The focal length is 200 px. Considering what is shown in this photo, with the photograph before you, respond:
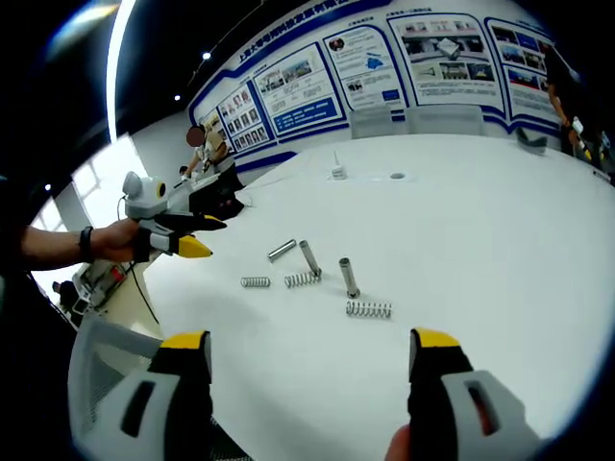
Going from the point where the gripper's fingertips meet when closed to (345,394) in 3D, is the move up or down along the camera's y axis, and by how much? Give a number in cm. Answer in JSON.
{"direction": "down", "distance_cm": 8.2}

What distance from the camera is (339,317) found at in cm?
21.9

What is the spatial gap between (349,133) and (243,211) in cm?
201.6

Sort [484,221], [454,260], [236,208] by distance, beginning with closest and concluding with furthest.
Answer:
[454,260] < [484,221] < [236,208]

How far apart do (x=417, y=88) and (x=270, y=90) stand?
1900 millimetres

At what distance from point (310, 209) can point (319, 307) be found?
0.273m

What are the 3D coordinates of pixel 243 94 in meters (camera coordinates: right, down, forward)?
(-1.053, -2.244, 2.451)

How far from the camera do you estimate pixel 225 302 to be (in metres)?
0.302

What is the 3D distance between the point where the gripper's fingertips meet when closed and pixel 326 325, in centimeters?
10.0

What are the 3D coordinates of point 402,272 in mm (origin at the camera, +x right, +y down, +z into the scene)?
(117, 44, 239)

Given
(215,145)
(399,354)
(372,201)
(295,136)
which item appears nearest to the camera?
(399,354)

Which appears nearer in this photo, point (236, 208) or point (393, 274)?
point (393, 274)

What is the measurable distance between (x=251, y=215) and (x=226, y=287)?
0.281 meters

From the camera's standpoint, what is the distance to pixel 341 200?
0.456 m

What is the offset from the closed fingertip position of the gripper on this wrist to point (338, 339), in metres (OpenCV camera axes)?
(0.026, 0.047, 0.071)

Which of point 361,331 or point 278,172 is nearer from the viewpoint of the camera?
point 361,331

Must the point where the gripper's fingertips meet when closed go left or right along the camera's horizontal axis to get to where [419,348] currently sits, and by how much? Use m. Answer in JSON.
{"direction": "right", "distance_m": 0.050}

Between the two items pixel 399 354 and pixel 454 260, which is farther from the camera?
pixel 454 260

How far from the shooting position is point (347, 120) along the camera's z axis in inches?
79.78

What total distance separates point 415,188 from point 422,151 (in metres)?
0.321

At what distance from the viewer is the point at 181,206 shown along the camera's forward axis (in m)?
1.239

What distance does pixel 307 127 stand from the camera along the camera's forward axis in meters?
2.364

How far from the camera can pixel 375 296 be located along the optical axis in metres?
0.226

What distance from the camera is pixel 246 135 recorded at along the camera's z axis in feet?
9.966

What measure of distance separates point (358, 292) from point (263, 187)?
0.644 m

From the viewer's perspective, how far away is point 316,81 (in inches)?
72.41

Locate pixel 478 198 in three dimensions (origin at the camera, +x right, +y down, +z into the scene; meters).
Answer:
(0.329, -0.078, 0.292)
